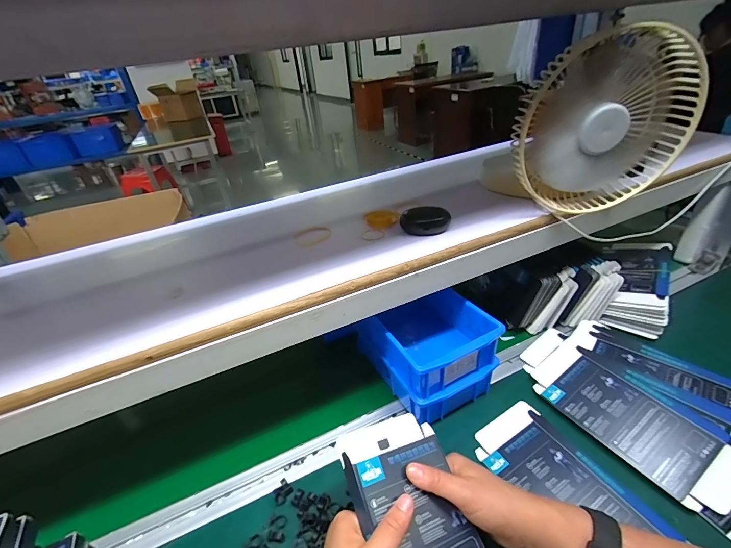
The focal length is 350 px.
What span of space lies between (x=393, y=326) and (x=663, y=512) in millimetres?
361

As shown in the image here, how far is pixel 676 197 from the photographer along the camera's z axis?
1.790ft

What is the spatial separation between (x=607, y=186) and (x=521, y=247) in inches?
5.56

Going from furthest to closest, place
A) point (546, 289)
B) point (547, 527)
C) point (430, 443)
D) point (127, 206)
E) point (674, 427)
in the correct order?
1. point (127, 206)
2. point (546, 289)
3. point (674, 427)
4. point (430, 443)
5. point (547, 527)

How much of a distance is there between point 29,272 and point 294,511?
0.496 metres

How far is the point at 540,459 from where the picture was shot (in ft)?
1.375

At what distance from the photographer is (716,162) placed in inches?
20.66

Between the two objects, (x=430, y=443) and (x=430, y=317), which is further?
(x=430, y=317)

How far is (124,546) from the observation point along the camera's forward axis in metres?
0.389

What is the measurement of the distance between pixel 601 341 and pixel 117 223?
2.007 m

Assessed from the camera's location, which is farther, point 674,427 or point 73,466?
point 73,466

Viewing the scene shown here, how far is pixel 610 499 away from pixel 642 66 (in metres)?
0.487

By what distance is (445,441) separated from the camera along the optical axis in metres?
0.451

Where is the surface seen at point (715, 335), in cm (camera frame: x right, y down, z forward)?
(78.6, 13.8, 77.8)

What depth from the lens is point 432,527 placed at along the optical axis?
314 millimetres

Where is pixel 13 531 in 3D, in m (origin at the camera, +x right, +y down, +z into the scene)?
(-0.243, 0.178, 0.239)

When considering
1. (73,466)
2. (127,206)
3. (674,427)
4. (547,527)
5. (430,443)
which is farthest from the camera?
(127,206)

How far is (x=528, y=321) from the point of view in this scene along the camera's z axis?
0.584m

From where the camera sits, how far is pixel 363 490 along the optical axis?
1.045 ft

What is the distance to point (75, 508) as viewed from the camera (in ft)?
2.024

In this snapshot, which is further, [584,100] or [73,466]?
[73,466]

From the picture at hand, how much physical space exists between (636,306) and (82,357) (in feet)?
3.037

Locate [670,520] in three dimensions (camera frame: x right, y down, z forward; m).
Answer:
(0.315, 0.255, 0.358)
